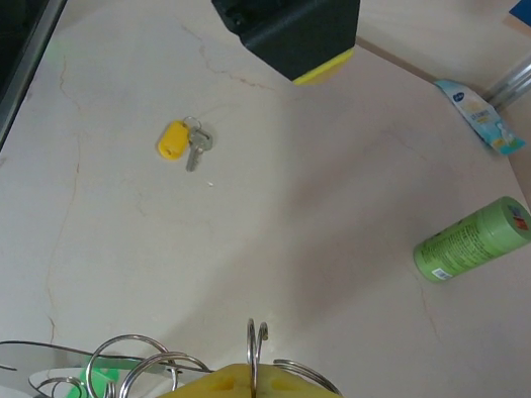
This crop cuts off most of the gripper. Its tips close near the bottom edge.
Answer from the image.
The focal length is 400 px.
Distance between end-effector fingertips and the green cylindrical bottle? (in m) Leave out the unit.
0.354
Distance between end-effector fingertips and the yellow key? (in m) Leave out the unit.
0.302
